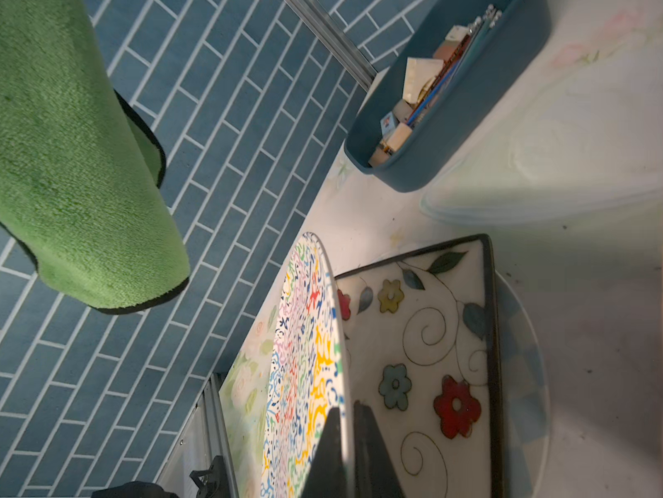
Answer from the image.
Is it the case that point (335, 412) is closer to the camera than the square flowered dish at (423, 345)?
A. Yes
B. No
A.
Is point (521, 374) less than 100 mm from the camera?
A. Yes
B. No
B.
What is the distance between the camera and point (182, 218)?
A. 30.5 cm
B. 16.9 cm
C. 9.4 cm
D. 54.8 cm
D.
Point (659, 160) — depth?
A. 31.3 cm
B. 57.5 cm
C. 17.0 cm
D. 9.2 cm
C.
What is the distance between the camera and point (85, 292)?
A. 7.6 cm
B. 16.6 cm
B.
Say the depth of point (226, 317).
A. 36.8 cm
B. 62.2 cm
B.
